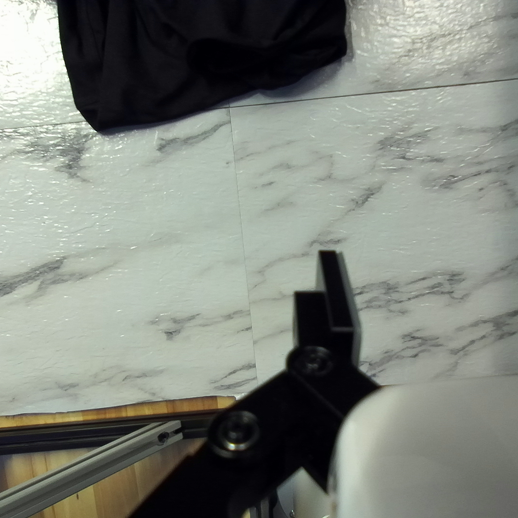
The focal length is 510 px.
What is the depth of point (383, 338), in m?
0.49
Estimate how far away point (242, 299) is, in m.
0.48
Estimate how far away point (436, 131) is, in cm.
45.9
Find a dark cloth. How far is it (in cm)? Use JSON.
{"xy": [164, 56], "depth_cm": 43.6}
